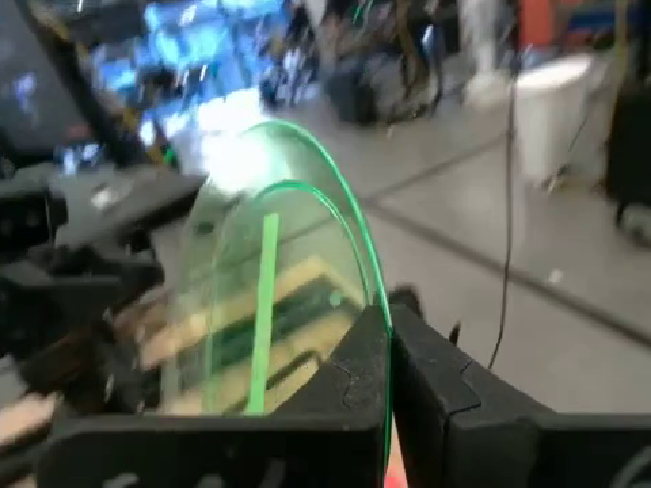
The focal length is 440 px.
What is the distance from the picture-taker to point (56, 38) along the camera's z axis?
76.3cm

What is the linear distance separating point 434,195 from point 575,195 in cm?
85.8

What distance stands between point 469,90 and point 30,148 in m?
4.298

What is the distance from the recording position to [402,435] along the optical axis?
3.47 inches

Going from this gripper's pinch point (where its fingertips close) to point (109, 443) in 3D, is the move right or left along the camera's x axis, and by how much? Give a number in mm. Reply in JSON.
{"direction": "left", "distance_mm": 34}

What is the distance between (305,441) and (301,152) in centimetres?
12.7

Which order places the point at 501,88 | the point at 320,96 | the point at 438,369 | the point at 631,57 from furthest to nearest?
the point at 320,96 → the point at 501,88 → the point at 631,57 → the point at 438,369

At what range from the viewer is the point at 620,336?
154.4 cm

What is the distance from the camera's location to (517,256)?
213.5 cm

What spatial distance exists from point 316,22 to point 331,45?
0.293 m

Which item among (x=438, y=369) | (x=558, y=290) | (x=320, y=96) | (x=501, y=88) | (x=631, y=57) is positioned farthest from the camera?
(x=320, y=96)

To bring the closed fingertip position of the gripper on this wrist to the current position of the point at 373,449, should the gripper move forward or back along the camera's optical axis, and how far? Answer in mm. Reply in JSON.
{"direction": "back", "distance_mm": 72}

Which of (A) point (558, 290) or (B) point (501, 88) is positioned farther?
(B) point (501, 88)

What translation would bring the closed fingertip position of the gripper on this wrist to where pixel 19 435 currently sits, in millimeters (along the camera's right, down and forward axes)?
(-435, 245, 513)

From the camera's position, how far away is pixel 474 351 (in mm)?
1638

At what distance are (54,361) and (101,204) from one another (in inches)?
22.93

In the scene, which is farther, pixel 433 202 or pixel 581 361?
pixel 433 202

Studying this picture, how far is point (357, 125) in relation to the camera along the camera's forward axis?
4.831 metres

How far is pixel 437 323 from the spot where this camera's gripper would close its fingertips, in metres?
1.812

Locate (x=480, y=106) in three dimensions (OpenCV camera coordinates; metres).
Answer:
(1.579, -1.395, 4.385)

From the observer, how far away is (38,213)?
1.110ft

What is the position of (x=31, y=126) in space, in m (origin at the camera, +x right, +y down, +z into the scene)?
(-0.613, -0.246, 0.950)

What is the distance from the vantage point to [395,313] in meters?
0.100

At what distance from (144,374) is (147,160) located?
0.691 metres

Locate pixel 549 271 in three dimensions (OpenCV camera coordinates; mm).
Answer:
(1034, 128, 1969)

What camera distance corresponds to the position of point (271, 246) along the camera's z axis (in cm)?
16.9

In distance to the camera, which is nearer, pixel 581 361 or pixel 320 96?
pixel 581 361
